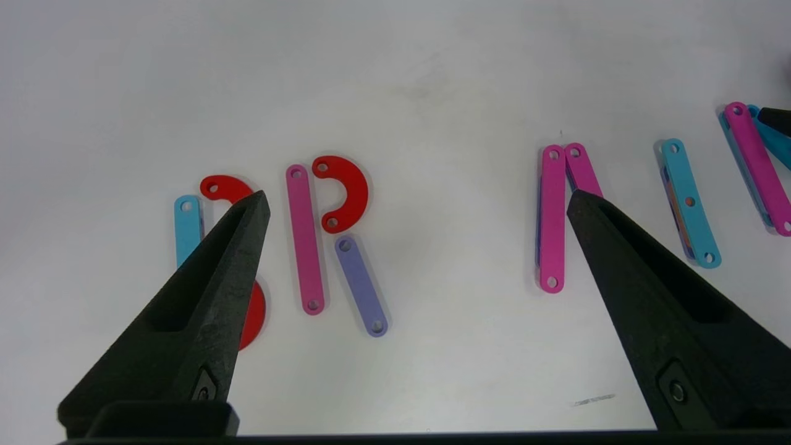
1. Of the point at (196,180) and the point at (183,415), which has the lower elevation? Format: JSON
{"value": "point at (196,180)"}
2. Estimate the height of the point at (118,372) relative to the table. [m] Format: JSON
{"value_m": 0.266}
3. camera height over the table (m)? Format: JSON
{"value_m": 0.339}
